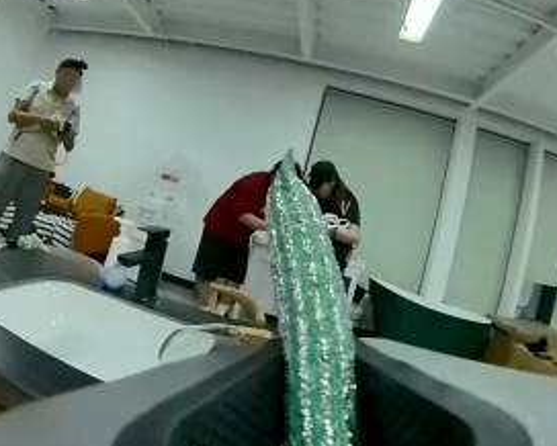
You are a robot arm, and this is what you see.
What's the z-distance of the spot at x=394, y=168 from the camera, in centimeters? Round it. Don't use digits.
Three hundred eighteen centimetres.
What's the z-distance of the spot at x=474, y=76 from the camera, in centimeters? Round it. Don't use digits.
Two hundred sixty-two centimetres.
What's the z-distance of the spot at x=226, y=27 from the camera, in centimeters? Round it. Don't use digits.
Three hundred six centimetres.
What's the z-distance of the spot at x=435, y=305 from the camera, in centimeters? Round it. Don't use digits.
Two hundred sixty-four centimetres.
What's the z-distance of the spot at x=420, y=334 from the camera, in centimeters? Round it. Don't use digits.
Two hundred forty-three centimetres.
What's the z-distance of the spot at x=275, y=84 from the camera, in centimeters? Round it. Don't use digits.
Three hundred twenty-three centimetres.
